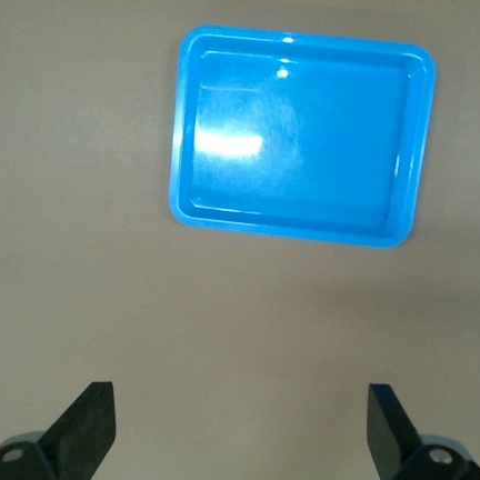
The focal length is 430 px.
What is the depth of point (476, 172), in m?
0.59
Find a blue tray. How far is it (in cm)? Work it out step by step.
Location: (300, 129)
Endpoints: (174, 120), (423, 149)
Size in the image = sqrt((423 - 174)^2 + (149 - 120)^2) = 251 px
Physical size: about 33.4 cm
Distance = focal length * physical size / size in the image = 430 * 33.4 / 251 = 57.2 cm
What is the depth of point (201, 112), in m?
0.60
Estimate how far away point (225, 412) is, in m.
0.67
